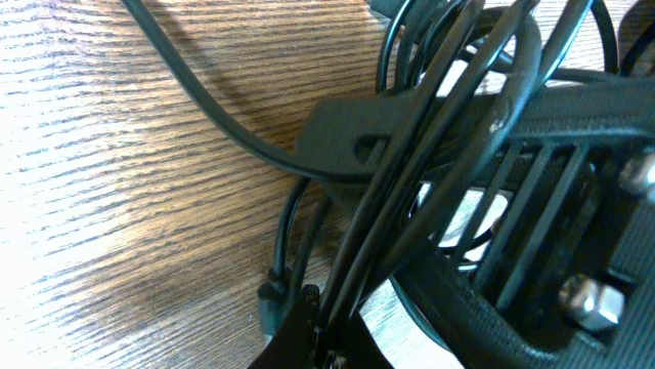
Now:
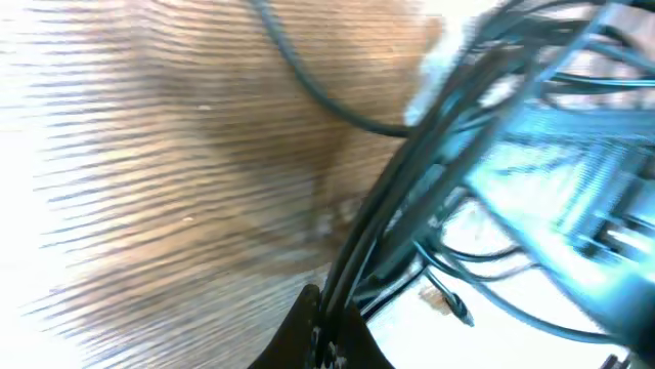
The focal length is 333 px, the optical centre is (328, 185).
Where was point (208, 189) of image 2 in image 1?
[147, 179]
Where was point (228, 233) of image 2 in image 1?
[179, 227]
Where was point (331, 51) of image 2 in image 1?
[284, 14]
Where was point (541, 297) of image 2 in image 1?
hidden
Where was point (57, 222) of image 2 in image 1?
out of view
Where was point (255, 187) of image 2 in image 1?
[205, 174]
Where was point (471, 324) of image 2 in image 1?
hidden
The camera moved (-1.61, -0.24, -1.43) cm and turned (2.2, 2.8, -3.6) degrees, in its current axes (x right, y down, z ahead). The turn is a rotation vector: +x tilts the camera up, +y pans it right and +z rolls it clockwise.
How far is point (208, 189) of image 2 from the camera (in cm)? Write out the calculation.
In image 1: (147, 179)
Lens distortion: small
With the camera's turn undone = (147, 179) rotated by (-2.2, -2.8, 3.6) degrees = (126, 180)
Shift in x = 126 - 208 = -82 px
Pixels from centre = 126 - 328 = -202 px
Depth = (focal length * move right - pixels from centre * move ahead) / shift = (333 * (-1.61) - (-202) * (-1.43)) / (-82) = (-536.13 - 288.86) / (-82) = -824.99 / (-82) = 10.1 cm
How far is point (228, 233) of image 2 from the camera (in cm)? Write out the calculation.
In image 1: (179, 227)
Lens distortion: small
With the camera's turn undone = (179, 227) rotated by (-2.2, -2.8, 3.6) degrees = (155, 231)
Shift in x = 155 - 228 = -73 px
Pixels from centre = 155 - 328 = -173 px
Depth = (focal length * move right - pixels from centre * move ahead) / shift = (333 * (-1.61) - (-173) * (-1.43)) / (-73) = (-536.13 - 247.39) / (-73) = -783.52 / (-73) = 10.7 cm
